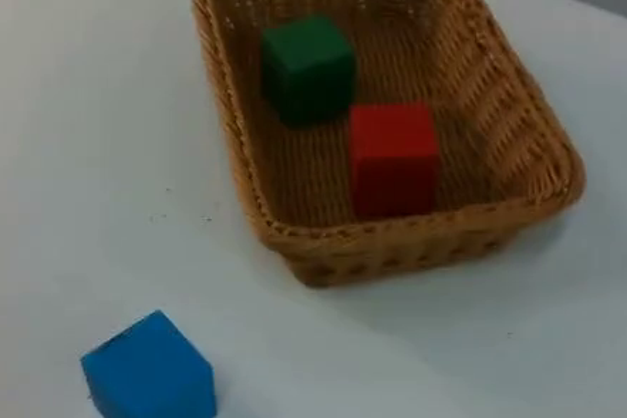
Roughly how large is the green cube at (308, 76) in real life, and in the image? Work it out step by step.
Physical size ≈ 6.8 cm
Opposite edges: (295, 22), (320, 121)
Size in pixels = √((320 - 295)² + (121 - 22)²) = 102 px
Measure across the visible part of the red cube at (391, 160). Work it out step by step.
Physical size ≈ 5.1 cm
Opposite edges: (352, 161), (439, 159)
Size in pixels = √((439 - 352)² + (161 - 159)²) = 87 px
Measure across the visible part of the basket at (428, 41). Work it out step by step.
Physical size ≈ 19.3 cm
Opposite edges: (227, 139), (519, 64)
Size in pixels = √((519 - 227)² + (139 - 64)²) = 301 px
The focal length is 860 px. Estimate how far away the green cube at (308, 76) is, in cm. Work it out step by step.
Depth = focal length × physical size / size in pixels = 860 × 6.8 / 102 = 57.3 cm
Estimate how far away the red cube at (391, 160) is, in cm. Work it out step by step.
Depth = focal length × physical size / size in pixels = 860 × 5.1 / 87 = 50.4 cm
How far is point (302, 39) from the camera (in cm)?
57.8
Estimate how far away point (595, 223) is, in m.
0.555
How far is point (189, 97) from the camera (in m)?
0.640
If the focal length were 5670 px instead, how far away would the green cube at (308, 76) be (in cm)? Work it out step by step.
Depth = focal length × physical size / size in pixels = 5670 × 6.8 / 102 = 378.0 cm
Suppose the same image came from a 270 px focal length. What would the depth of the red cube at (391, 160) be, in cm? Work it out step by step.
Depth = focal length × physical size / size in pixels = 270 × 5.1 / 87 = 15.8 cm
